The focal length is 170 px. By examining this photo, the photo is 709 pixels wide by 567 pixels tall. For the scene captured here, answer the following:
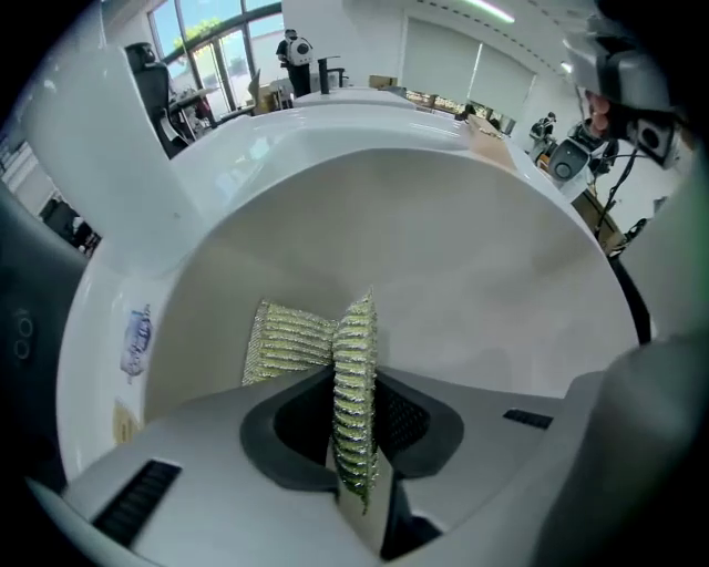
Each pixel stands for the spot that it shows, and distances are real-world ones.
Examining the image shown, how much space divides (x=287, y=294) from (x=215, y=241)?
0.178 feet

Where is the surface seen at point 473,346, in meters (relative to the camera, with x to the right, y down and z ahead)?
(0.108, 0.054, 0.121)

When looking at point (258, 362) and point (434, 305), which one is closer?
point (258, 362)

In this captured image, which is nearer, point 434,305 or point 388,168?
point 388,168

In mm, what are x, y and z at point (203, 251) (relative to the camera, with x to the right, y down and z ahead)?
(-66, -14, 61)

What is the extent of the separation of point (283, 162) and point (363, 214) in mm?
122

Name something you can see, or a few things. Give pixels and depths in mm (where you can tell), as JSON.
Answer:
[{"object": "pan wall", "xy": [443, 254], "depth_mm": 134}, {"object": "yellow-green mesh scrubber", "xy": [355, 411]}]

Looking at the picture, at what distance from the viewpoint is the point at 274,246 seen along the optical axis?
0.284 feet

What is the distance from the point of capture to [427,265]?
0.443ft

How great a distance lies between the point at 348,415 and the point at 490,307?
0.152 m

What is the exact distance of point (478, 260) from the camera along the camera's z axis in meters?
0.133

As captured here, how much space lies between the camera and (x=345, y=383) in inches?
3.16

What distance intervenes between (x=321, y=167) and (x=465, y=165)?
107 mm

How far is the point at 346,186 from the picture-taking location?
0.099m

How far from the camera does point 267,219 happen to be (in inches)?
3.16

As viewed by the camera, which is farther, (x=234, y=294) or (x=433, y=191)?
(x=433, y=191)

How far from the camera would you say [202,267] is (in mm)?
60

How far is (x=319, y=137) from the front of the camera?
167 mm
